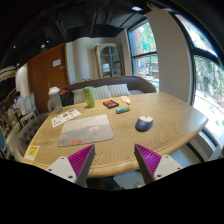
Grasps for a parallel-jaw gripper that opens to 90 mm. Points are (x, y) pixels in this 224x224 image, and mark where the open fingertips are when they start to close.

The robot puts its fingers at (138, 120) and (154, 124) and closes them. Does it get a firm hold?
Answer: Yes

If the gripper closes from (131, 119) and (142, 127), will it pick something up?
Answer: No

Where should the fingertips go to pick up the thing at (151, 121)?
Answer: [[134, 123], [154, 125]]

